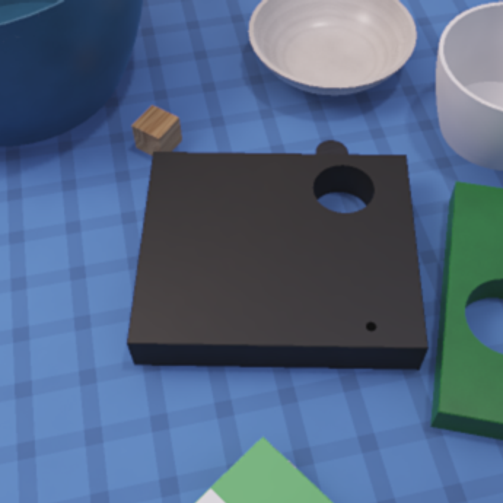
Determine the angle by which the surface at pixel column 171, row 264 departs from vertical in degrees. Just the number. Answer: 90
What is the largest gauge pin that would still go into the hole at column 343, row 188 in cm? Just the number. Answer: 3.6
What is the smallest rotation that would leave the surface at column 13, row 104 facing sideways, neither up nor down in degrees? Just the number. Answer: 14
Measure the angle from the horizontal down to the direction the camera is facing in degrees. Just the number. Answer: 55
